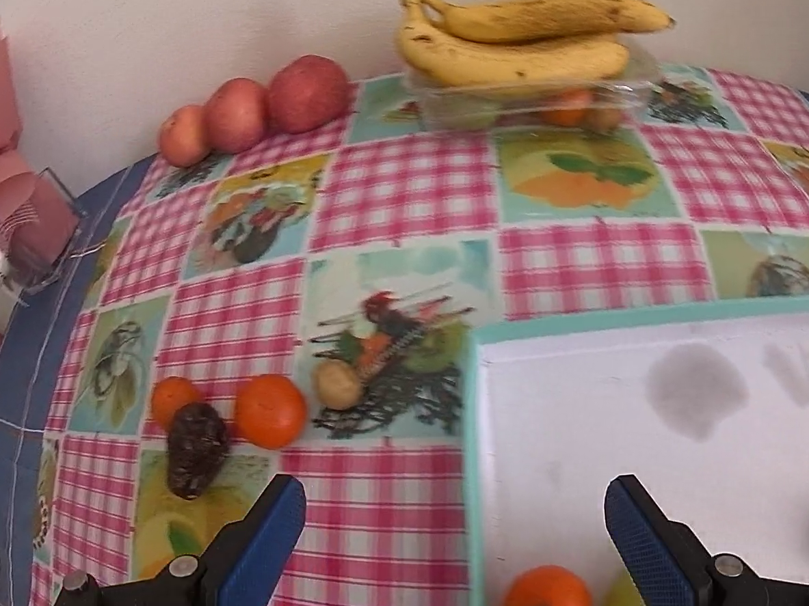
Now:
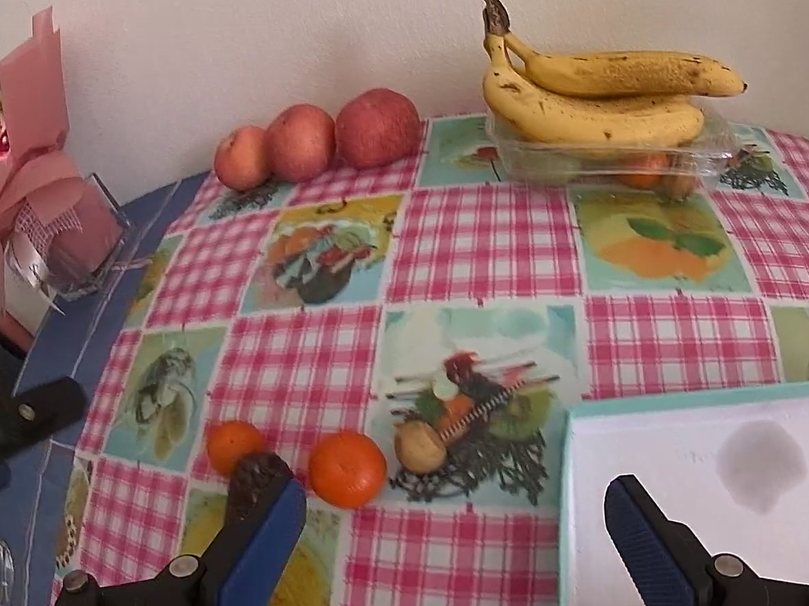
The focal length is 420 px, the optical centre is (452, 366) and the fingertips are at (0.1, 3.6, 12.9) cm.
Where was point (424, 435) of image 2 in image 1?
[338, 371]
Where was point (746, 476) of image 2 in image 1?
[678, 401]
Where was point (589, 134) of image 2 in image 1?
[501, 75]
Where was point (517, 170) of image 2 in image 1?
[435, 117]
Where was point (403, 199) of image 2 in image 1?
[331, 156]
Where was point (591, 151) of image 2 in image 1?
[504, 90]
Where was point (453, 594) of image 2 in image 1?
[376, 528]
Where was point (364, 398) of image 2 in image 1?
[290, 345]
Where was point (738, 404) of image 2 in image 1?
[665, 325]
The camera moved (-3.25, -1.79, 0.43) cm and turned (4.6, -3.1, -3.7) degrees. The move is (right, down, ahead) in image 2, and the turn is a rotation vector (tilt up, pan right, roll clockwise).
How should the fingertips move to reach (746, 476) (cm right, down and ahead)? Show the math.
In image 1: (678, 401)
Lens distortion: too large to triangulate
Depth by eye ≈ 17.3 cm
Right of the camera ≈ 15.2 cm
Down from the camera ≈ 5.7 cm
From the fingertips = (right, down, depth) − fingertips = (15.2, 5.7, 17.3) − (0.1, 3.6, 12.9) = (15.1, 2.1, 4.4) cm
Between the fingers? no
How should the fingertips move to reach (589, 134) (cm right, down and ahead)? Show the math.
In image 1: (501, 75)
Lens distortion: too large to triangulate
Depth by eye ≈ 23.3 cm
Right of the camera ≈ 8.9 cm
Down from the camera ≈ -15.1 cm
From the fingertips = (right, down, depth) − fingertips = (8.9, -15.1, 23.3) − (0.1, 3.6, 12.9) = (8.8, -18.7, 10.4) cm
Between the fingers? no
